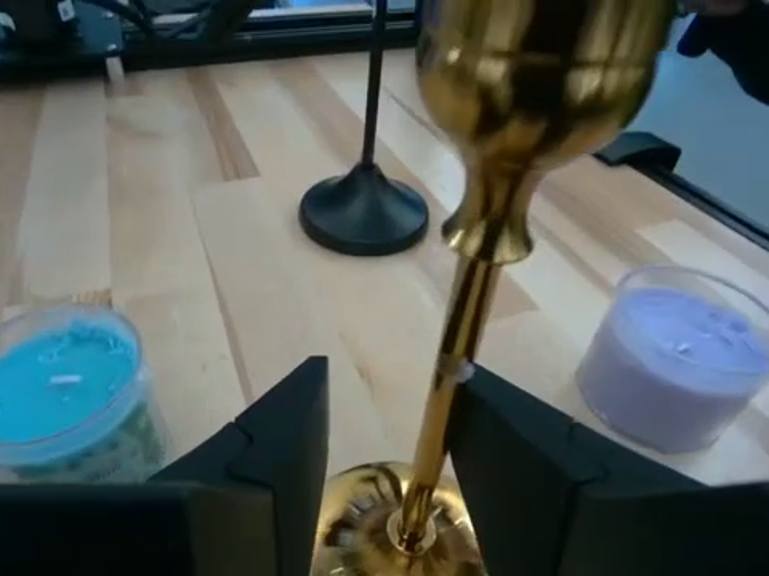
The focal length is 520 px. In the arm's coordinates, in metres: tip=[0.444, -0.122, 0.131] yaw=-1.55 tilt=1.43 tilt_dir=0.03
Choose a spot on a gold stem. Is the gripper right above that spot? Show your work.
Gold stem: pixel (454, 376)
Going straight down, the gripper lands at: (394, 546)
Gap right in the picture ≈ 0.010 m
Gap up in the picture ≈ -0.018 m (as if seen from straight overhead; perspective puts the point's pixel above the landing spot)
Picture right, in the arm's axes = (cos(yaw), sin(yaw)) = (cos(-1.55), sin(-1.55)) = (0.021, -1.000)
Picture up, in the arm's axes = (-sin(yaw), cos(yaw)) = (1.000, 0.021)
Move = gap right * picture right + gap up * picture up = 0.010 * (0.021, -1.000) + (-0.018) * (1.000, 0.021) = (-0.018, -0.010) m
New position = tip + move = (0.444, -0.122) + (-0.018, -0.010) = (0.426, -0.132) m
Distance to move = sqrt((-0.018)^2 + (-0.010)^2) = 0.021 m
Lined up (within 0.02 m)? 0.021 >= 0.02, so no
